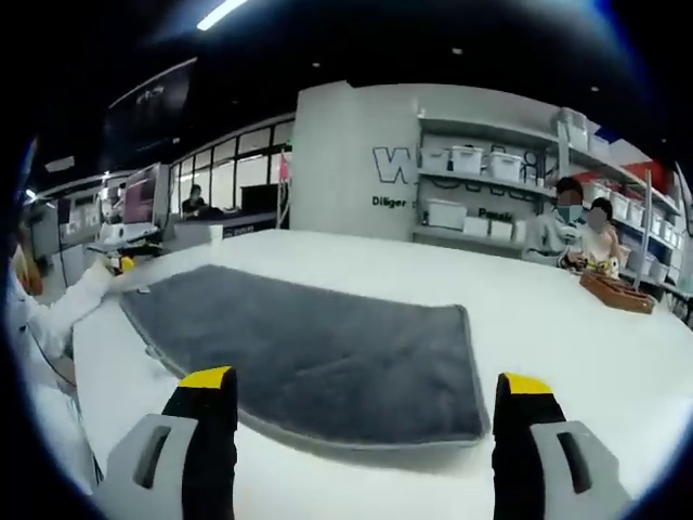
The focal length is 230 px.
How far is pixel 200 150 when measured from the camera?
429.3 cm

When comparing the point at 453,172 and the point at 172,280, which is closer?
the point at 172,280

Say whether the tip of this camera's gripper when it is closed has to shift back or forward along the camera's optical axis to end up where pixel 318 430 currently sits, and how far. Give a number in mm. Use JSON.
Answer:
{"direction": "forward", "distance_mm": 35}

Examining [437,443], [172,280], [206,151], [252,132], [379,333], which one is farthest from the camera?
[206,151]

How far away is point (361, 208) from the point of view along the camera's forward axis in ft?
9.235

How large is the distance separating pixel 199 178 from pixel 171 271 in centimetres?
586.1

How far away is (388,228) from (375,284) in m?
2.341

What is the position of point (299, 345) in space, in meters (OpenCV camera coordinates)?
(-0.079, 0.097, 0.286)

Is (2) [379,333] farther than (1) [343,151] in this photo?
No

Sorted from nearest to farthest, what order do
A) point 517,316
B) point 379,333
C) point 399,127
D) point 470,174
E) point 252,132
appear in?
1. point 379,333
2. point 517,316
3. point 470,174
4. point 399,127
5. point 252,132

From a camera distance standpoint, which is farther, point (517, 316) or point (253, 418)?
point (517, 316)

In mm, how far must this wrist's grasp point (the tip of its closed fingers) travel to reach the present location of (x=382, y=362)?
144

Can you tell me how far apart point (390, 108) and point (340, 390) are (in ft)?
10.004

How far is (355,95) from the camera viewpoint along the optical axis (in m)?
2.381

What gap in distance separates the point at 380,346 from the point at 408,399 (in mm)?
98

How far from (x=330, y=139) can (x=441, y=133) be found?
54.56 inches

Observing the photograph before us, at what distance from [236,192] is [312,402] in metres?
5.071

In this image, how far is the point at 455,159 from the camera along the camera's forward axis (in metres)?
1.739

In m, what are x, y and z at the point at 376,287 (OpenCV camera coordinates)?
(0.038, 0.036, 0.511)

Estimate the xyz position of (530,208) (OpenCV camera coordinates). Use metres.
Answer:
(1.996, -0.736, 2.059)

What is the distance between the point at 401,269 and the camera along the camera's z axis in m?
0.656

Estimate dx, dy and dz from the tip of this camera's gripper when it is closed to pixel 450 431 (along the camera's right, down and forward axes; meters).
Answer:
(0.071, 0.088, 0.028)

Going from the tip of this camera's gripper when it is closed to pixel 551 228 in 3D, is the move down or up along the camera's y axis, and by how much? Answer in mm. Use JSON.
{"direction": "up", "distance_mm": 319}

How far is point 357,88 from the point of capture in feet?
7.683

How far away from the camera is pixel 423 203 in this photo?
2.530 m

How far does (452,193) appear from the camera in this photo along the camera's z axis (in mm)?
2386

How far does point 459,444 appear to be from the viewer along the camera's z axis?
141 mm
